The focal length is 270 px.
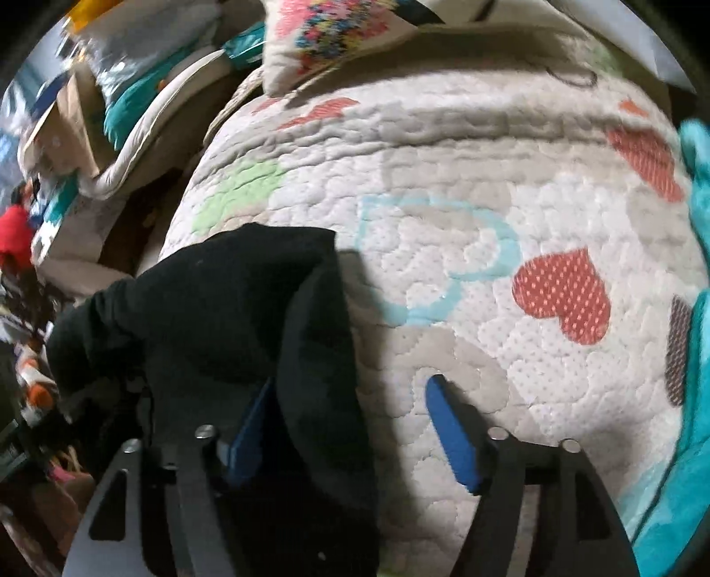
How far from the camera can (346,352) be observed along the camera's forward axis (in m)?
0.122

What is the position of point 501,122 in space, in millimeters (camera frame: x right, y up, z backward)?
(107, 131, -140)

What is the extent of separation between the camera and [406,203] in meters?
0.161

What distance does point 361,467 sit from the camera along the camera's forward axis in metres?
0.103

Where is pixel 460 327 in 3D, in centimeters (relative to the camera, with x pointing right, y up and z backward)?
(5.4, -1.1, -12.8)

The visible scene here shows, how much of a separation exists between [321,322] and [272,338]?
1.09 inches

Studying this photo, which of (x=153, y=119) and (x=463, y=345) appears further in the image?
(x=153, y=119)

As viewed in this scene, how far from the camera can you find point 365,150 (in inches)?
7.18

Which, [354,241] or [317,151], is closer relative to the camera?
[354,241]

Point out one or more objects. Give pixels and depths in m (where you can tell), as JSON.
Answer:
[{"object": "pants", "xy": [213, 302]}, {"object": "quilt", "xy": [466, 187], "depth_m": 0.151}]

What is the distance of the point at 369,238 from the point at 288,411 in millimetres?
108

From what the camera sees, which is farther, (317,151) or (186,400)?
(317,151)

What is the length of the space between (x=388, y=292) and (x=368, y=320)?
1.9cm

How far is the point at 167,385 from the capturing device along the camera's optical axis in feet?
0.447

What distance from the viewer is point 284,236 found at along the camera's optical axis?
0.145 meters

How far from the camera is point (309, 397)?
0.105 meters

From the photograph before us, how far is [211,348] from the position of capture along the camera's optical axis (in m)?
0.132

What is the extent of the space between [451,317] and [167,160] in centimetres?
58.2
